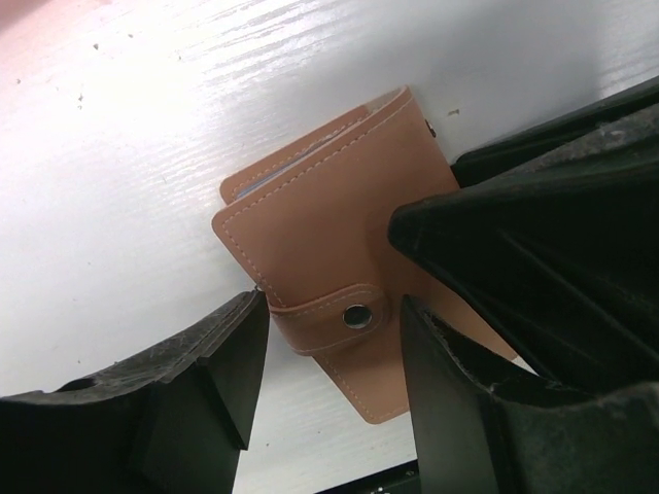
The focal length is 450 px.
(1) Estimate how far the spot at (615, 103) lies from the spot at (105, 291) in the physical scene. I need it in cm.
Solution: ~18.1 centimetres
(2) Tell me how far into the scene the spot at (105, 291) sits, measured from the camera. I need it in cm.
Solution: Close to 17.3 centimetres.
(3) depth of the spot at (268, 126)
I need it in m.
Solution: About 0.153 metres from the camera.
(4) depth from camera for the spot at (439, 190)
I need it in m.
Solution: Approximately 0.139 metres.
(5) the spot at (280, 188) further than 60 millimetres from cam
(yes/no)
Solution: yes
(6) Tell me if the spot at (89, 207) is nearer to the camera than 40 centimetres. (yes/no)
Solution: yes
